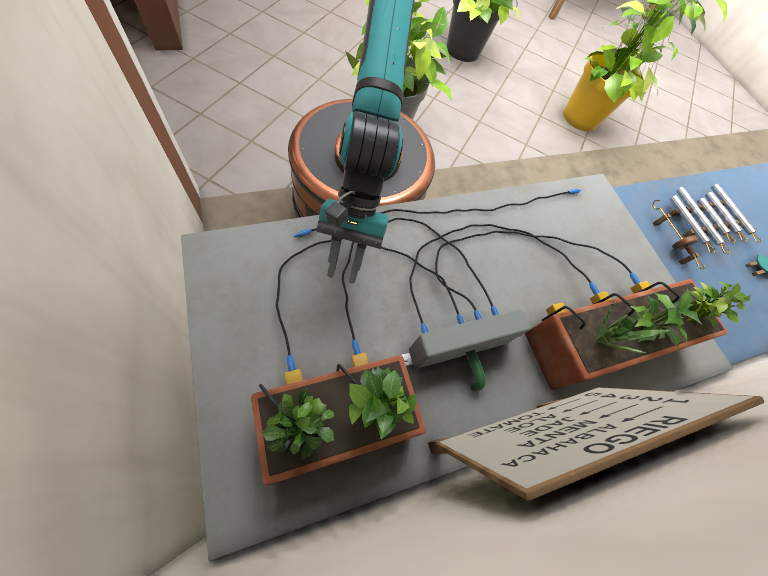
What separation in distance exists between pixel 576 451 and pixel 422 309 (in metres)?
0.435

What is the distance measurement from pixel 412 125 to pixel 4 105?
1.277 meters

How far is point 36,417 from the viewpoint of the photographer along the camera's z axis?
430 mm

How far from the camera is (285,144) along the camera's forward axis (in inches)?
75.64

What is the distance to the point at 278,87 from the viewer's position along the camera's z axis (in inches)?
82.64

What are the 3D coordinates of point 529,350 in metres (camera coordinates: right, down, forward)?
(0.316, 0.136, 0.765)

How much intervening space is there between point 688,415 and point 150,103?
62.38 inches

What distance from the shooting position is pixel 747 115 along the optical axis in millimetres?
2771

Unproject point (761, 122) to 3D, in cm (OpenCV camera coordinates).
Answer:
(296.1, -129.8, 275.9)

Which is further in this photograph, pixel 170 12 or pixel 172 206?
pixel 170 12

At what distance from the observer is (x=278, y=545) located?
52.4 centimetres

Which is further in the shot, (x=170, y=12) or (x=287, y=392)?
(x=170, y=12)

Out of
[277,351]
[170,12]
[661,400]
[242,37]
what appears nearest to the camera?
[661,400]

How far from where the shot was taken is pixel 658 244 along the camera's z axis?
106.8 cm

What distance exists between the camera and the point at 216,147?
1.841 m

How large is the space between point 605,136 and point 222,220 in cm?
247.8

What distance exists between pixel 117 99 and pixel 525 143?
2106 millimetres

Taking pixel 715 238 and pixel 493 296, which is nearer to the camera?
pixel 493 296

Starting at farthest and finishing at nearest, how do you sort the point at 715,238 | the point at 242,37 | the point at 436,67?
the point at 242,37 > the point at 436,67 > the point at 715,238

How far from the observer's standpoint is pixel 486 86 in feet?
7.919

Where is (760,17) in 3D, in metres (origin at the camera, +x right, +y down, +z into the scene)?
(2.961, -2.128, 2.767)

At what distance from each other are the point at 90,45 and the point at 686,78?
3.925m

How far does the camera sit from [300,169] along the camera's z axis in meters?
1.314
